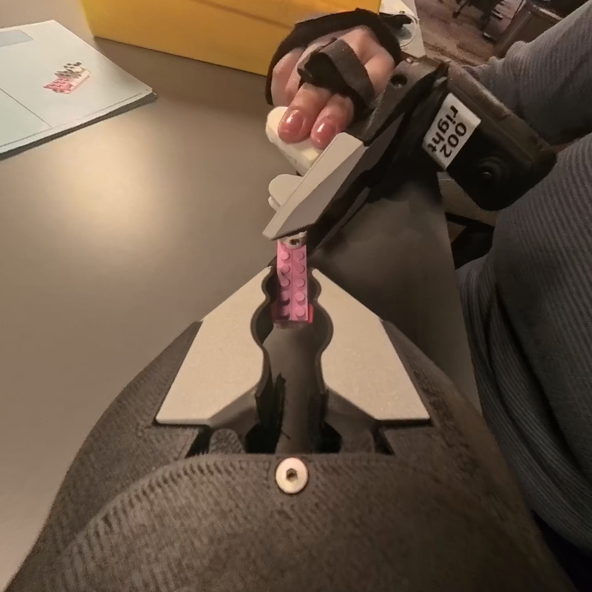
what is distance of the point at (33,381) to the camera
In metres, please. The camera is 0.134m from the point at (33,381).
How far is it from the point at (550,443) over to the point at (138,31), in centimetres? Looks like 52.6cm.
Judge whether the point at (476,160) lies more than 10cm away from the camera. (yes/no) yes
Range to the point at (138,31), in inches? About 10.1in.
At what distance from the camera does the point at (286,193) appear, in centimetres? I'd say 18.4cm.
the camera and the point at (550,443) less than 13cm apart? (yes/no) no
